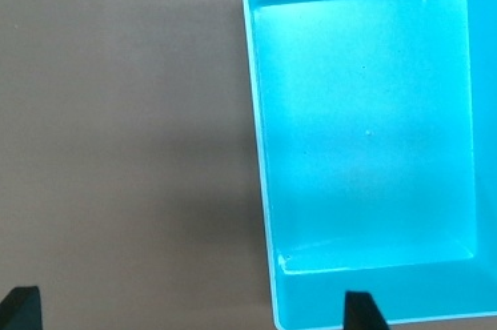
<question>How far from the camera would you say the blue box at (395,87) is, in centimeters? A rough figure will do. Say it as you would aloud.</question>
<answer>Fifty-four centimetres</answer>
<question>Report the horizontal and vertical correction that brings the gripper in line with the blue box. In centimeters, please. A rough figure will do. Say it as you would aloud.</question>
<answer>Right by eighteen centimetres, up by five centimetres</answer>
